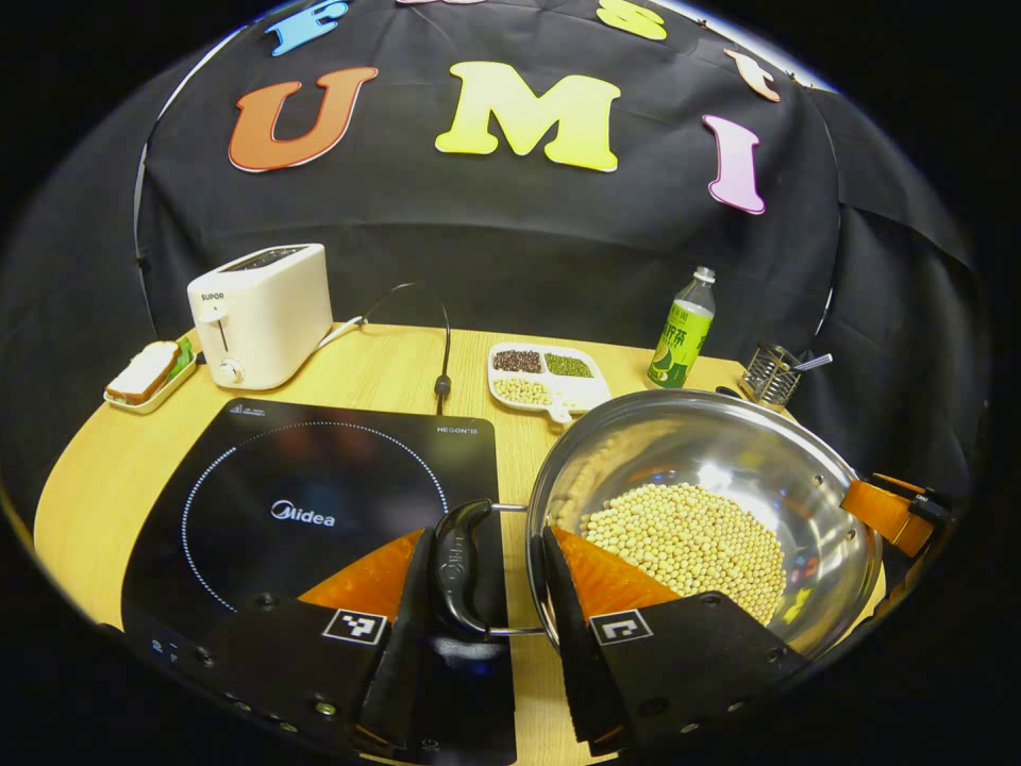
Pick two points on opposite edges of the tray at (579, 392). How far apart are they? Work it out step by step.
Real size: about 14.4 cm
Edge pixels: (488, 378), (609, 389)
Size in the image = sqrt((609 - 488)^2 + (389 - 378)^2) = 121 px
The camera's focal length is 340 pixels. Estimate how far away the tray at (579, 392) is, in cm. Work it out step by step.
Depth = focal length * real size / size in the image = 340 * 14.4 / 121 = 40.5 cm
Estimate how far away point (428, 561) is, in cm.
11.2
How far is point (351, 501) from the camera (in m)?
0.200
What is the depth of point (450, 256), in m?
0.556
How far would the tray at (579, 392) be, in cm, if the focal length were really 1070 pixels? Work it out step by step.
Depth = focal length * real size / size in the image = 1070 * 14.4 / 121 = 127.3 cm
